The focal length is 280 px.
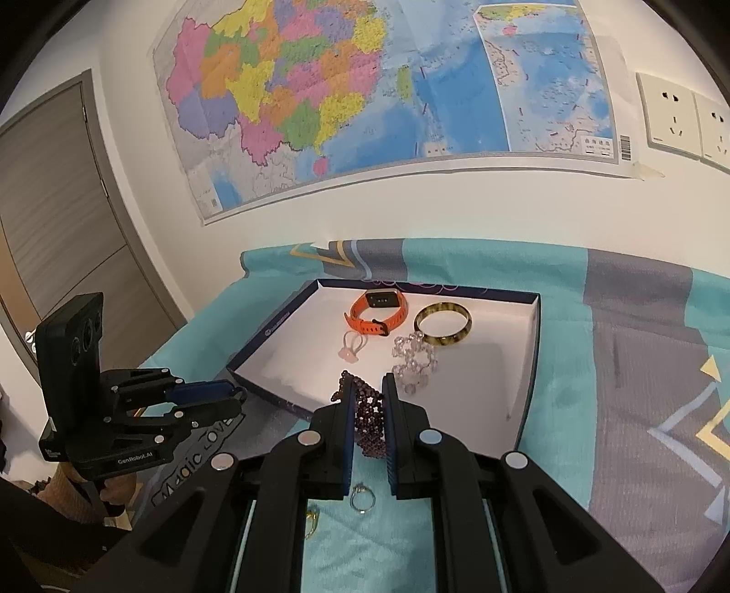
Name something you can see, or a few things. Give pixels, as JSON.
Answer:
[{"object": "purple beaded bracelet", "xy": [367, 418]}]

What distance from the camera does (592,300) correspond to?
26.3 cm

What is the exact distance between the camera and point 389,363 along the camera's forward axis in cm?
27.1

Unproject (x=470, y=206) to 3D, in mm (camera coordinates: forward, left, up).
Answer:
(318, -131, 138)

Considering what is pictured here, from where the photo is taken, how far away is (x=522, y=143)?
232mm

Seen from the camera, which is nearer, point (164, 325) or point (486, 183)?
point (486, 183)

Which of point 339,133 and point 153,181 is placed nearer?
point 339,133

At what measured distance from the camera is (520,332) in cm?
24.9

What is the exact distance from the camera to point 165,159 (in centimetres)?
60.5

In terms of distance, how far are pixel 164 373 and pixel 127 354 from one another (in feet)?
4.433

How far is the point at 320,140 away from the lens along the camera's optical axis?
36.0cm

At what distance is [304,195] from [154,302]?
1223mm

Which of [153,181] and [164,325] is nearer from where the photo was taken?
[153,181]

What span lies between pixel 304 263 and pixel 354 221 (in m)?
0.144

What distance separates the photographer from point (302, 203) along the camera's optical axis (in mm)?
460

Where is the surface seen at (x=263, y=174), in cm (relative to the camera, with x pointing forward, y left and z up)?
(46.0, 19.7, 26.9)

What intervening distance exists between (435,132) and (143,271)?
1452 mm

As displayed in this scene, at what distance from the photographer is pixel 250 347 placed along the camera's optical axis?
12.51 inches
